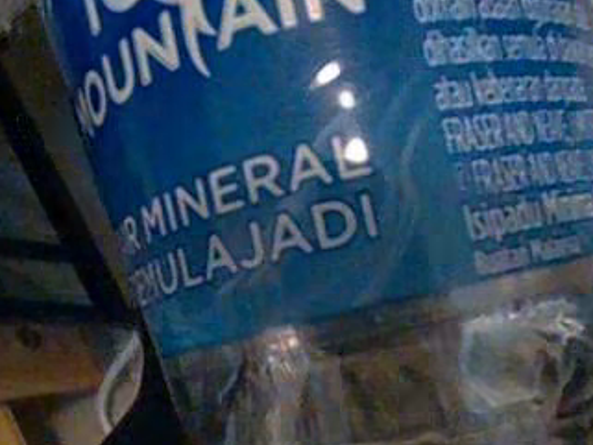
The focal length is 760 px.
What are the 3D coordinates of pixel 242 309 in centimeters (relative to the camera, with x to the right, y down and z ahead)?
(-0.4, 0.7, 6.2)

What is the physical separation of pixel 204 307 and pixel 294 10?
2.5 cm

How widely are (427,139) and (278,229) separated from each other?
0.014 meters

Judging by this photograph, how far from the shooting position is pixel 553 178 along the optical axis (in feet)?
0.206

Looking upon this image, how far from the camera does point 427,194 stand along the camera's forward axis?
0.059m

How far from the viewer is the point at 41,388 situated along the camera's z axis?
1.773 ft

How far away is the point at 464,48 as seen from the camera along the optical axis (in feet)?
0.199

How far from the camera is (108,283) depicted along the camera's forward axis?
0.581m

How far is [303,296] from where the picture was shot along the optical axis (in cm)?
6.0

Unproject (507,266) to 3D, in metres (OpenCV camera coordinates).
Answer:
(0.017, 0.004, 0.060)

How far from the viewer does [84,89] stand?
68 millimetres

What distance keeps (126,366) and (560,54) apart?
61.3 cm

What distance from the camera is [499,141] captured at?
0.200 ft

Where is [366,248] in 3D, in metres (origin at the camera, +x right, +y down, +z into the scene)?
(0.006, 0.002, 0.059)

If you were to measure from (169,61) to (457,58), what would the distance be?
0.023 meters

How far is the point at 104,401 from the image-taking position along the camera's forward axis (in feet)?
2.083

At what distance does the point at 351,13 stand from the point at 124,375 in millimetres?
613
